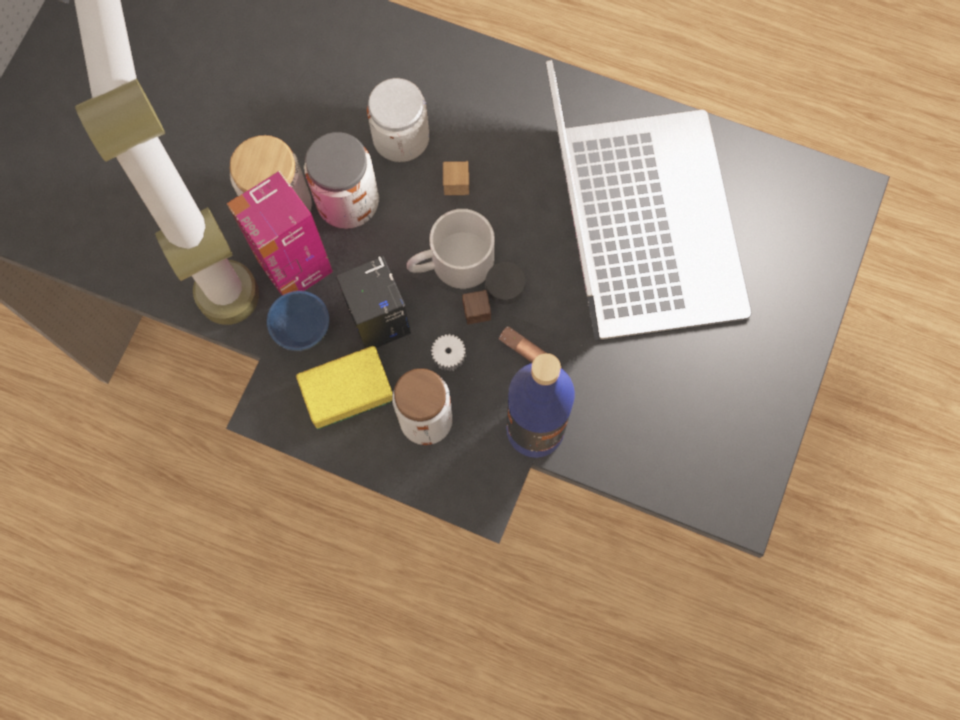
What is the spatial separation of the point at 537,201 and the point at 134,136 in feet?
1.951

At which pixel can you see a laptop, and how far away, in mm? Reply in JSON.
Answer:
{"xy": [651, 223], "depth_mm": 1578}

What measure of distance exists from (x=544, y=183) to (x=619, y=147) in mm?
116

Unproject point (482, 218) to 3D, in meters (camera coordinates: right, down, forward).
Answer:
(0.003, -0.185, 1.515)

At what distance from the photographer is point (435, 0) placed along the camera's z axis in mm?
2658

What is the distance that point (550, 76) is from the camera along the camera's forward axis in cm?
143.3

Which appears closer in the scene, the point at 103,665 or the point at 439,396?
the point at 439,396

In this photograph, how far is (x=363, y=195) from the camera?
1.516m

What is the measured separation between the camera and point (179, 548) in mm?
2320

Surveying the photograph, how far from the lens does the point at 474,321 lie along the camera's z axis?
1543 mm

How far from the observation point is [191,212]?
1326 mm

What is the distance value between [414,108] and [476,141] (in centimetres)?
13.1

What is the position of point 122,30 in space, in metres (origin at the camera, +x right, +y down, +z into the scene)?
(-0.390, -0.359, 1.260)

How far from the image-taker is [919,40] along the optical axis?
2618mm

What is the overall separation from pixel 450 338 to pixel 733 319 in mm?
378

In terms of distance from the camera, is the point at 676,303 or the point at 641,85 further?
the point at 641,85

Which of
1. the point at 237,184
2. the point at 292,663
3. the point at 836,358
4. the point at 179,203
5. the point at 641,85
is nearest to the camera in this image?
the point at 179,203

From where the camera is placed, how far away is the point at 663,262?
1.564m

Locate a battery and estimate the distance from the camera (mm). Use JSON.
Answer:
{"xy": [520, 344], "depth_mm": 1522}
